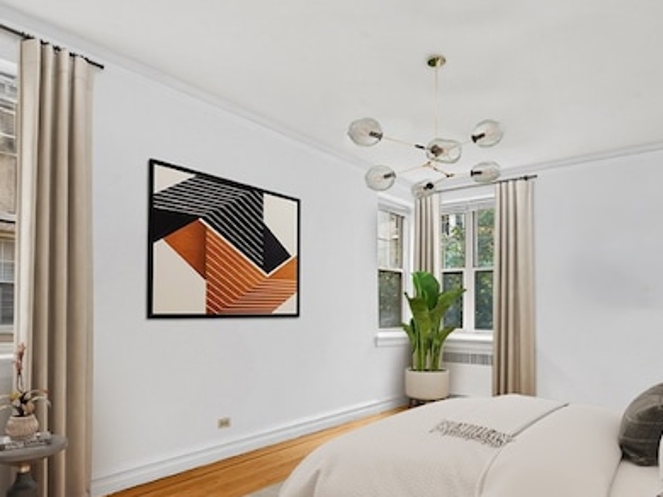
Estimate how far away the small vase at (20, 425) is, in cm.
238.3
